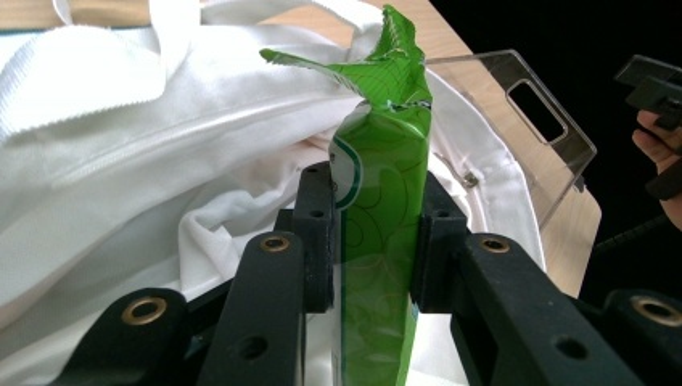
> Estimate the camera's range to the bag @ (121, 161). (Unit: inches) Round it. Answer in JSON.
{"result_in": 5}
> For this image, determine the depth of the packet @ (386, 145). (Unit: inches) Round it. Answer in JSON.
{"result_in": 3}
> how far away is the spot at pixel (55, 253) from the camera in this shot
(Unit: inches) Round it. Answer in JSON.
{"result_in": 5}
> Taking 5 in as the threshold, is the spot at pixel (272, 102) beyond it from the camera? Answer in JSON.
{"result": true}
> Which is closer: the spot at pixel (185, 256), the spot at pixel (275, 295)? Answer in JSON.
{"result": "spot at pixel (275, 295)"}
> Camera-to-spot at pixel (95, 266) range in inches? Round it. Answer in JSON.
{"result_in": 6}
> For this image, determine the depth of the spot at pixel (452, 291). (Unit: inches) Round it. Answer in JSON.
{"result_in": 3}
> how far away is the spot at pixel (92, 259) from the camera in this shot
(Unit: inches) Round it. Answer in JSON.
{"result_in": 6}
